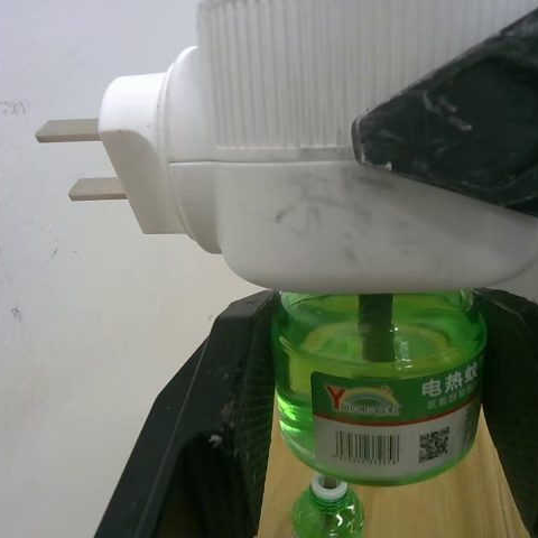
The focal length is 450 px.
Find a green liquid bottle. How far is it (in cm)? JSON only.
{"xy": [374, 380], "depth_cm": 6.9}
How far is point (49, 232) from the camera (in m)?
0.20
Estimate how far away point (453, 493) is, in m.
0.32
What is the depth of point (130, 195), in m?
0.07
